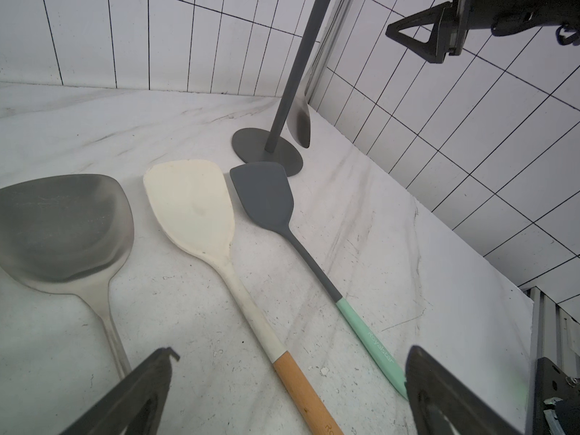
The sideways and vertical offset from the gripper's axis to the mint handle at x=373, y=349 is 10 cm to the right and 15 cm down.
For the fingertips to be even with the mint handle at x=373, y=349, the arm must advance 11 cm.
